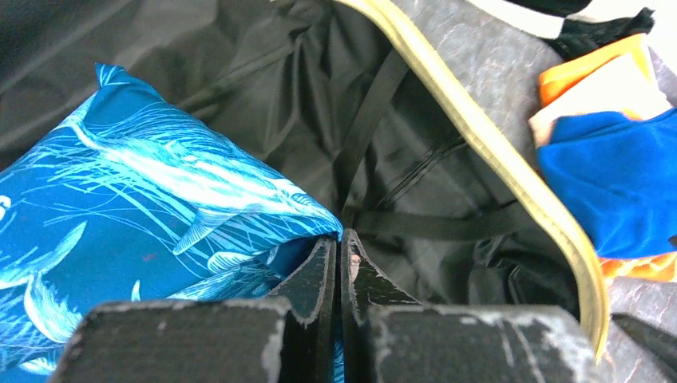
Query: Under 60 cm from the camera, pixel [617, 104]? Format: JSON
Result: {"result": true}
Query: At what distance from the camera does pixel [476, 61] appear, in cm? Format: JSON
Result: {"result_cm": 41.4}
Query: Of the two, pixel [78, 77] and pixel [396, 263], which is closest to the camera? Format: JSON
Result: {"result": "pixel [78, 77]"}
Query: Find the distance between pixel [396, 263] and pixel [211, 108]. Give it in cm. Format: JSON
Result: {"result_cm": 22.5}
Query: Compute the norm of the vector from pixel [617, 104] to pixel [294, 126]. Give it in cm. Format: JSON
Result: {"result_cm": 36.8}
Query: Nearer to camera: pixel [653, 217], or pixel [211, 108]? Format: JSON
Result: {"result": "pixel [211, 108]"}
